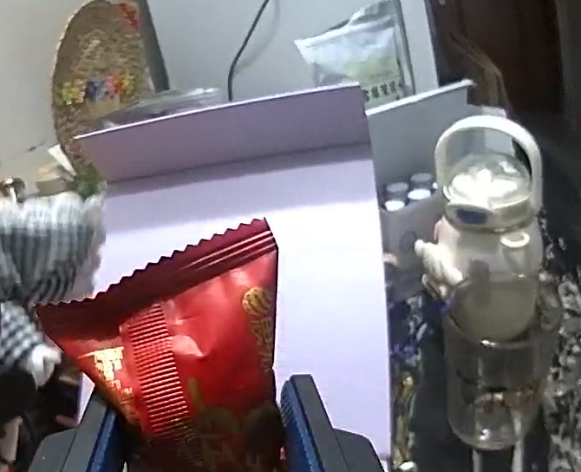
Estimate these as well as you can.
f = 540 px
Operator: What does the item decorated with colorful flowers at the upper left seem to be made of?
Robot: It seems to be made of woven straw or a similar fiber.
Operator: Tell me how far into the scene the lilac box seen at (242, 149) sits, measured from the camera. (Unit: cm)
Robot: 40.2 centimeters
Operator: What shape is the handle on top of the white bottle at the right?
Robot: The handle is a curved arch shape.
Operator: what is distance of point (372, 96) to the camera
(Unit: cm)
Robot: 60.9 centimeters
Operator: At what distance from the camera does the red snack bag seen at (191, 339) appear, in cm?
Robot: 10.0 centimeters
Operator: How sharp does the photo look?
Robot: Somewhat soft and blurry.
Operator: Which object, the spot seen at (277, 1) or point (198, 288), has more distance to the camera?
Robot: The spot seen at (277, 1)
